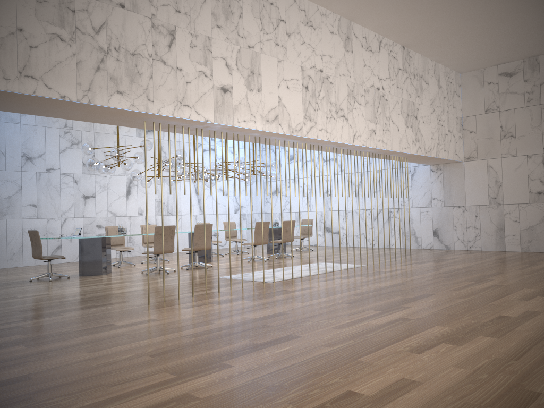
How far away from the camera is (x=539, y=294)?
20.2 feet

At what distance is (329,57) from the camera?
8.89m

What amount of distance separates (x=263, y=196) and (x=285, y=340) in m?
14.6

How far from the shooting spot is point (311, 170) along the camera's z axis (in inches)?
347

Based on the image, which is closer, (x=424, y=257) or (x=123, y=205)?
(x=424, y=257)

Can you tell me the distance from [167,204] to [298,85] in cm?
859

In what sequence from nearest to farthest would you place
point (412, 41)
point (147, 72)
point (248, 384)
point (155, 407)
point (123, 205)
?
1. point (155, 407)
2. point (248, 384)
3. point (147, 72)
4. point (412, 41)
5. point (123, 205)

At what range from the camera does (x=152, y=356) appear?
3887 millimetres

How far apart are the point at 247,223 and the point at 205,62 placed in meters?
11.7

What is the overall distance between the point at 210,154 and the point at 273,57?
2059 mm

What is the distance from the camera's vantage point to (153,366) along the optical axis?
3606mm

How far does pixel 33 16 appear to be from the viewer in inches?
200

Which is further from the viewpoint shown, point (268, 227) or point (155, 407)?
point (268, 227)

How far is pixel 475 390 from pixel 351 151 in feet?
25.5

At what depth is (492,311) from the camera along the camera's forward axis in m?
5.22

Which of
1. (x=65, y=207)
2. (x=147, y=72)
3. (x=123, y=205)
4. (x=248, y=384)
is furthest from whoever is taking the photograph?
(x=123, y=205)

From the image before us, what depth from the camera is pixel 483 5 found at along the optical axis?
351 inches

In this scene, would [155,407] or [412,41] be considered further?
[412,41]

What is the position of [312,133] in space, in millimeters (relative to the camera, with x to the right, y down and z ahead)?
(728, -1271, 8444)

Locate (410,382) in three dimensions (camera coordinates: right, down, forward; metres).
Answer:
(0.91, 1.18, 3.11)

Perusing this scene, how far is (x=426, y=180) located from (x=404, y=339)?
10671 millimetres

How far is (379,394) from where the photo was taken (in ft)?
9.59

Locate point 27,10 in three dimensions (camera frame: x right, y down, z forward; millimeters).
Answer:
(-2614, -2063, 5033)
